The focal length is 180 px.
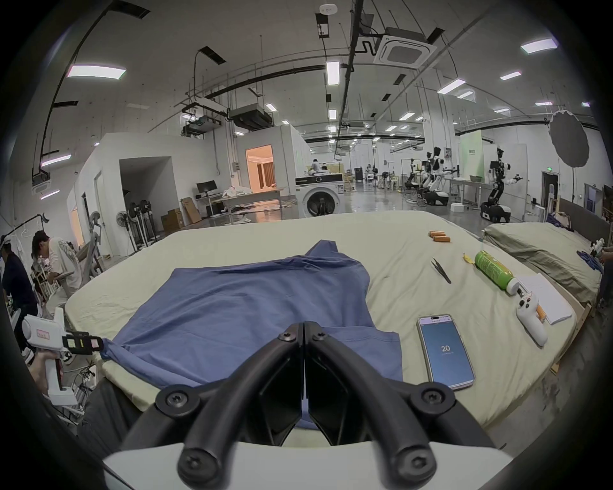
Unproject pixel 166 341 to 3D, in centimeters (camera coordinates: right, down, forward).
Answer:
(-30.0, 20.6, 27.7)

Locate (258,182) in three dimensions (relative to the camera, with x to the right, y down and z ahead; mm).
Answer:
(-2060, -2714, 7336)

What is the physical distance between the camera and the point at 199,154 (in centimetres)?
540.6

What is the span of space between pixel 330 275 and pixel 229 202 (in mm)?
2225

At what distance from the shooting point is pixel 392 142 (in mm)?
7158

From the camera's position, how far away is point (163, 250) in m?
0.881

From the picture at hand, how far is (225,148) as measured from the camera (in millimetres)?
5923

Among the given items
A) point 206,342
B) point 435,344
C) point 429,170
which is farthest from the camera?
point 429,170

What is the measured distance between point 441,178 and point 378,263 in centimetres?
500.8

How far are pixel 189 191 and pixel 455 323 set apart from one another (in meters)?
6.792

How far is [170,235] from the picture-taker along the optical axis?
48.56 inches

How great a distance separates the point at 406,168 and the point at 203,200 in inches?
344.31

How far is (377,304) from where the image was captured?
13.64 inches

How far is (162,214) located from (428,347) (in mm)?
7159

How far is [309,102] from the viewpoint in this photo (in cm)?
737.1

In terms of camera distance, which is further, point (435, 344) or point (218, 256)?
point (218, 256)

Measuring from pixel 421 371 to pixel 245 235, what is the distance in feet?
3.046

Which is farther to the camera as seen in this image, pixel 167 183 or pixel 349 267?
pixel 167 183

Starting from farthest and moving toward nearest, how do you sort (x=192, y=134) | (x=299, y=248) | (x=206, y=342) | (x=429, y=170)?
(x=192, y=134) > (x=429, y=170) > (x=299, y=248) > (x=206, y=342)

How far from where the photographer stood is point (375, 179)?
7539 millimetres

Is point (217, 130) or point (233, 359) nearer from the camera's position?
point (233, 359)

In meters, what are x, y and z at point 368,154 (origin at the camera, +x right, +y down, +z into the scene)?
(2.964, -4.337, 7.655)

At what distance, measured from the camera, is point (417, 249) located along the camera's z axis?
54.9 centimetres
